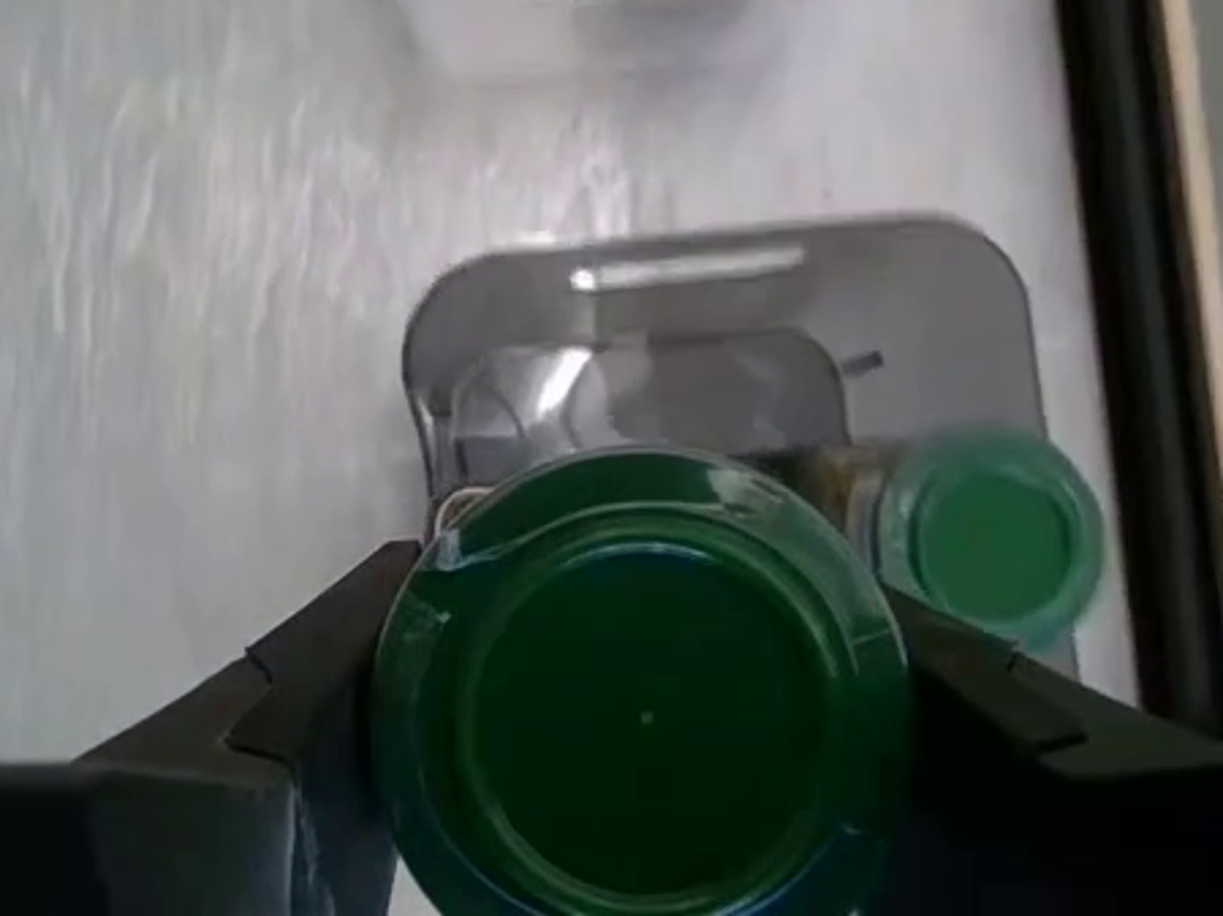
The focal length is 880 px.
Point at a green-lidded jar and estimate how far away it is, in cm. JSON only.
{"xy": [642, 699], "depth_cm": 7.2}
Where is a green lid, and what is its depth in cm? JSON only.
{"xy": [985, 520], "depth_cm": 16.2}
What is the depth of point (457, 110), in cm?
27.8
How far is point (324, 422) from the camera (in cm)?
26.7
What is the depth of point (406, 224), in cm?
27.4
